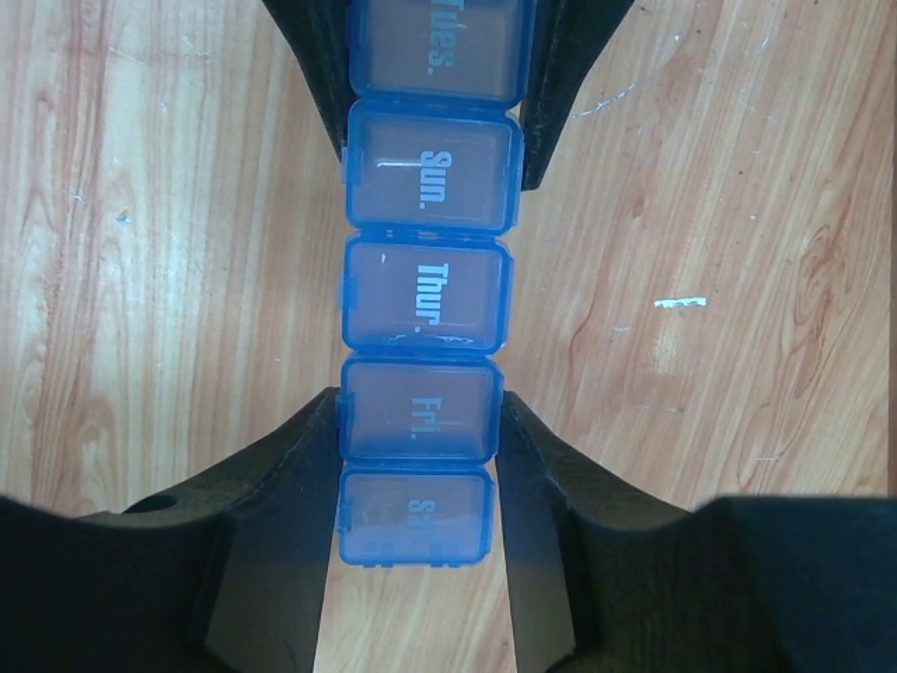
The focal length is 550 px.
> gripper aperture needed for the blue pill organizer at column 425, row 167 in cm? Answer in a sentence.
From the image, the width of the blue pill organizer at column 425, row 167 is estimated at 2.5 centimetres.
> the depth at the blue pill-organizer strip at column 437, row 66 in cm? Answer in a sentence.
Measured from the camera, the blue pill-organizer strip at column 437, row 66 is 11.3 centimetres away.
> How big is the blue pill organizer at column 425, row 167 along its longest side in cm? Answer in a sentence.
The longest side of the blue pill organizer at column 425, row 167 is approximately 3.8 centimetres.
